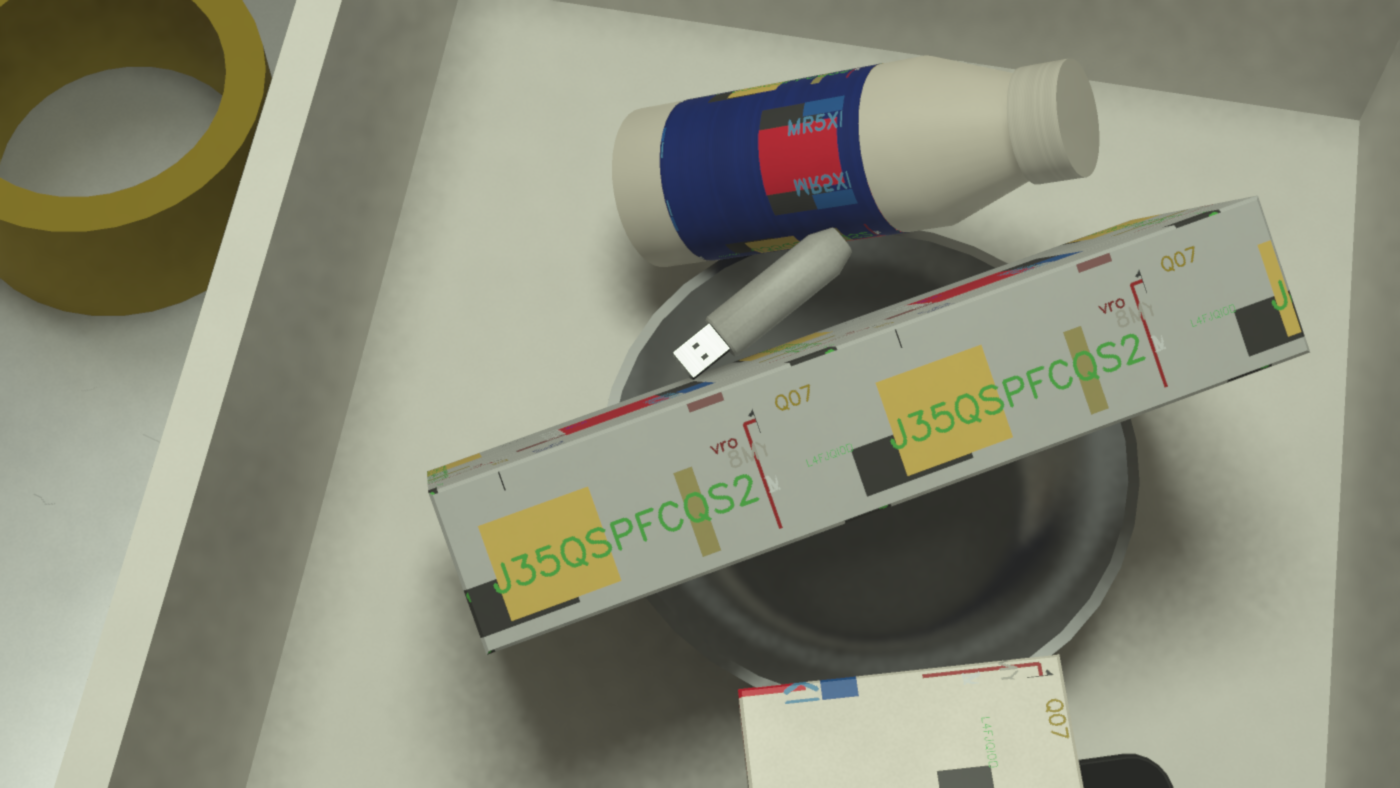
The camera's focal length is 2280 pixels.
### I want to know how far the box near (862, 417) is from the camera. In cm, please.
50 cm

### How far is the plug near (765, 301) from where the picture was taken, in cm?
57 cm

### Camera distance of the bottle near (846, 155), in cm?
58 cm

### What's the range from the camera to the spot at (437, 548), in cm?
63 cm

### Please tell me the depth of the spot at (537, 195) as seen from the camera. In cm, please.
68 cm

